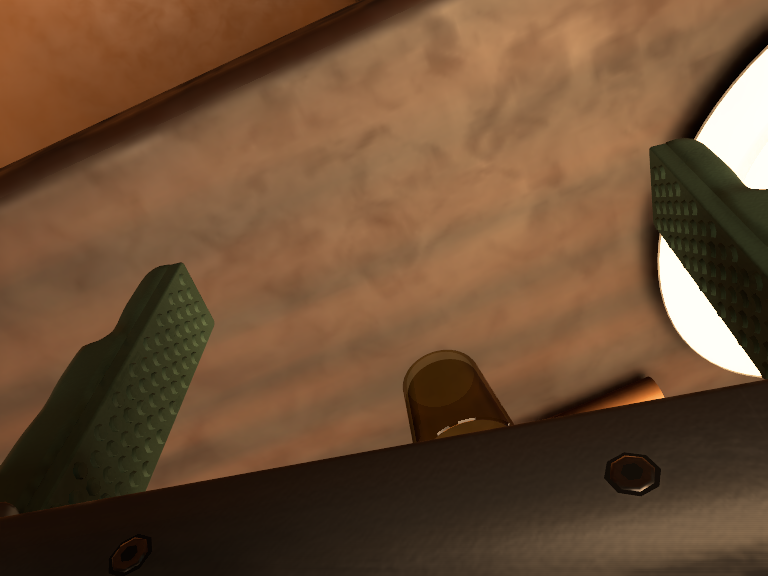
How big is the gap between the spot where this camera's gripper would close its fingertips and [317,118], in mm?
178

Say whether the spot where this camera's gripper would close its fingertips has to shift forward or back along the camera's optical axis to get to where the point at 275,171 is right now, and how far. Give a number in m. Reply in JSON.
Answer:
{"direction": "forward", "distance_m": 0.167}

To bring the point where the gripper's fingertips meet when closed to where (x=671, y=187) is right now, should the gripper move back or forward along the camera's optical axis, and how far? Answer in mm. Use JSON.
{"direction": "back", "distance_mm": 25}

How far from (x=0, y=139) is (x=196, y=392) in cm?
86.2

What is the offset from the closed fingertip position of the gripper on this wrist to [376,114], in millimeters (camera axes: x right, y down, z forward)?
(-10, -75, 161)

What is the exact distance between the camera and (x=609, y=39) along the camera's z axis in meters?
0.314

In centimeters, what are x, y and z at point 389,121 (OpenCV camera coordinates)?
(0.3, -8.3, 31.6)

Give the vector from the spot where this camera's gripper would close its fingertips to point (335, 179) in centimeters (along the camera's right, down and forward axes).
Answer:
(-3.2, -4.5, 17.5)

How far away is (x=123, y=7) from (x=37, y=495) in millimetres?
1021

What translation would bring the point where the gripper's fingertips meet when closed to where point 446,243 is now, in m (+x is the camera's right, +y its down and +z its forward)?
(0.029, -0.014, 0.204)

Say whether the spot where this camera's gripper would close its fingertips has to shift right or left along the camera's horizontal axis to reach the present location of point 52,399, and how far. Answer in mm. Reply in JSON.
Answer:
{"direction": "left", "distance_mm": 69}

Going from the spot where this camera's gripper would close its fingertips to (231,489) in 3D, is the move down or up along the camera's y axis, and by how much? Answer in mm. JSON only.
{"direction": "down", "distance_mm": 33}

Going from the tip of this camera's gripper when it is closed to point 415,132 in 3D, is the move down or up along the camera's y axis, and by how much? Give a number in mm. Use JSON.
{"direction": "up", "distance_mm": 68}

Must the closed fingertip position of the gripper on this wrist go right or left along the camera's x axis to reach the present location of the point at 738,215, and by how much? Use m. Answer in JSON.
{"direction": "right", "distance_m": 0.053}

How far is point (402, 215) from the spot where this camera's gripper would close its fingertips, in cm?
19.3

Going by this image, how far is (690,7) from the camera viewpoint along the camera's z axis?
31.3 cm

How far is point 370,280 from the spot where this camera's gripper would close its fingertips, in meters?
0.208

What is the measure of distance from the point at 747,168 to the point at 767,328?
1.012 ft

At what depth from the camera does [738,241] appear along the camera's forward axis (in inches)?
4.00

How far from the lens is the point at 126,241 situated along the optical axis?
1.065 ft
